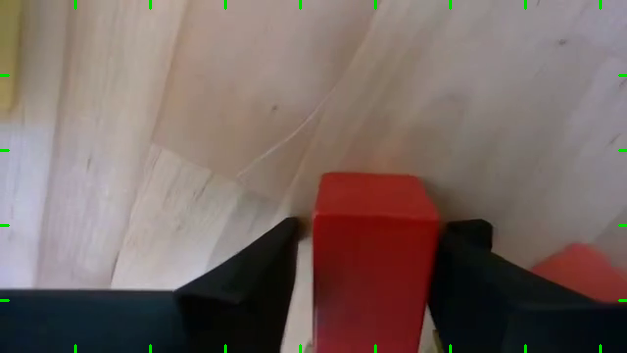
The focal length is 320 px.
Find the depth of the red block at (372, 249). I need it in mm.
Approximately 77 millimeters.
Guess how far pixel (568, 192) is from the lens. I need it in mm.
Approximately 93 millimeters.
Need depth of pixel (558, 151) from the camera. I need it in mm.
Approximately 89 millimeters.
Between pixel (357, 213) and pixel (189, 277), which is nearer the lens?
Pixel (357, 213).
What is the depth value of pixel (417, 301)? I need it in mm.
Approximately 81 millimeters.
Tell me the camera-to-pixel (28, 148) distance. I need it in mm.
Approximately 106 millimeters.
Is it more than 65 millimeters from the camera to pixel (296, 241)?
Yes.
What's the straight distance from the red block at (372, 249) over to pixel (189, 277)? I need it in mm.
Approximately 76 millimeters.
